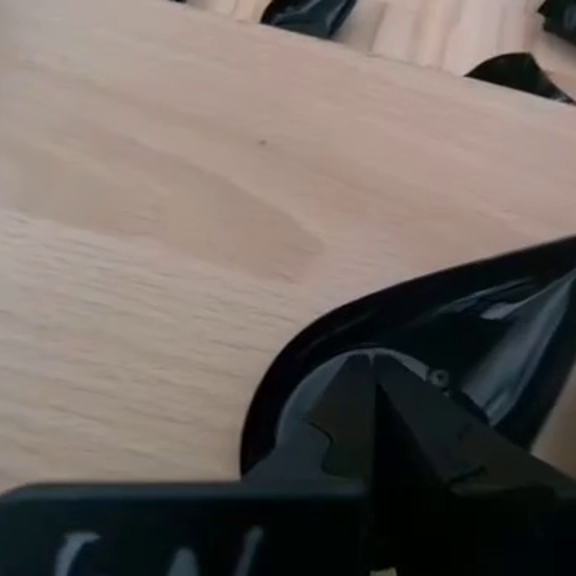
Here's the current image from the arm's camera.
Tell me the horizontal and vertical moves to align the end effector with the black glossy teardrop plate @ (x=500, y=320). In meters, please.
right by 0.029, up by 0.009
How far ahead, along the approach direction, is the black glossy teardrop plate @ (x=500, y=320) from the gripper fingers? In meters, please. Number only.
0.012
